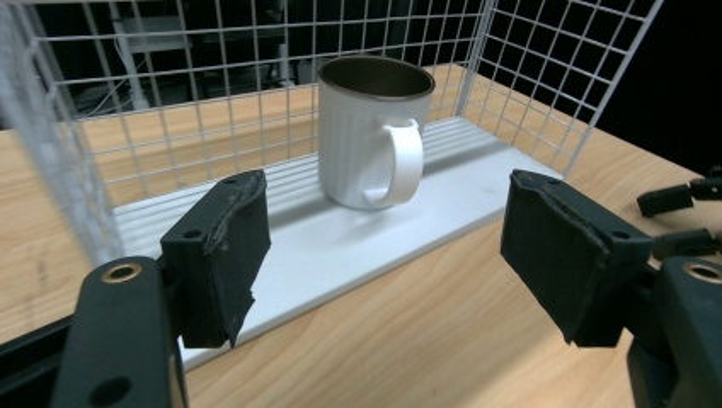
The mug at <372, 130> is at a depth of 26 centimeters.
The z-distance from the camera to pixel <353, 220> is 30 centimeters.
Pixel <353, 220> lies at a distance from the mug at <372, 130> of about 8 centimeters.
Along the camera's viewing axis, pixel <670, 237> is 30 centimeters out.
The distance from pixel <172, 189> to pixel <670, 237> is 42 centimeters.
